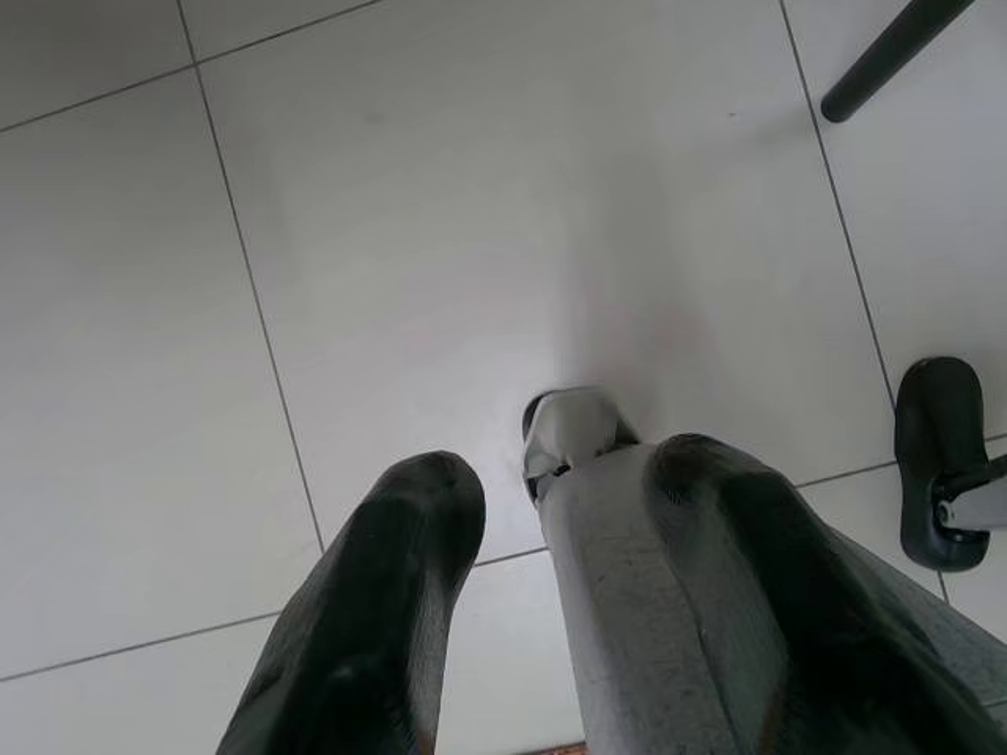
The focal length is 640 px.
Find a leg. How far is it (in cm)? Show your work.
Position in the image: (858, 87)
Endpoints: (878, 38), (904, 65)
Span in the image = √((904 - 878)² + (65 - 38)²) = 37 px
Real span ≈ 3.1 cm
Depth = focal length × real span / span in the image = 640 × 3.1 / 37 = 53.6 cm
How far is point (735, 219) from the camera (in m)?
0.599
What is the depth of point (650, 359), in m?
0.608
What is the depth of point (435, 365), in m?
0.623
